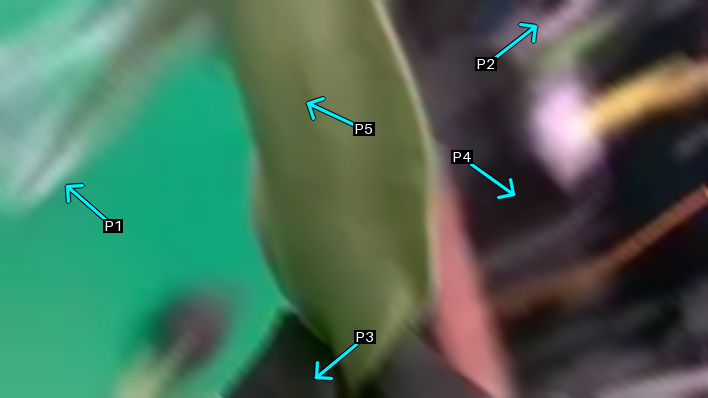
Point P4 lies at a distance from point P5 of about 228.5 cm.
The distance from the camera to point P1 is 38.9 cm.
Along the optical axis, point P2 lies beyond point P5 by 234.3 cm.
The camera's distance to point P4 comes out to 234.9 cm.
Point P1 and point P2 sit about 218.4 cm from each other.
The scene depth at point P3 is 8.4 cm.
